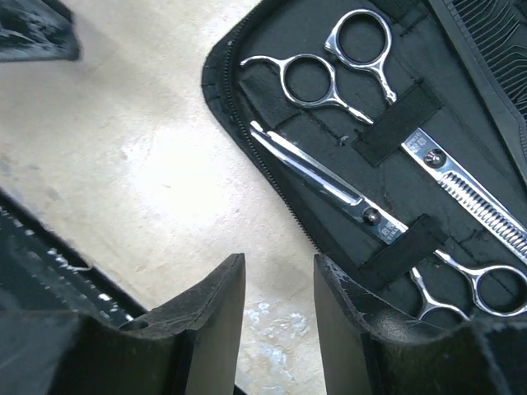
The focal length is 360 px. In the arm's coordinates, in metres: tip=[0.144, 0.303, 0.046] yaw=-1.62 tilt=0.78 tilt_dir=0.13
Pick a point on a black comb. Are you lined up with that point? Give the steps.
Black comb: pixel (478, 22)
Going straight down, the gripper lands at: (291, 249)
Error right in the image ≈ 0.080 m
Error up in the image ≈ 0.100 m
Image right, in the arm's axes = (cos(yaw), sin(yaw)) = (cos(-1.62), sin(-1.62)) = (-0.049, -0.999)
Image up, in the arm's axes = (-sin(yaw), cos(yaw)) = (0.999, -0.049)
Move = error right × image right + error up × image up = 0.080 × (-0.049, -0.999) + 0.100 × (0.999, -0.049) = (0.096, -0.085) m
Target = tip + move = (0.144, 0.303) + (0.096, -0.085) = (0.240, 0.218) m
Distance to move = √(0.096² + (-0.085)²) = 0.128 m
Lined up (within 0.02 m)? 0.128 ≥ 0.02, so no
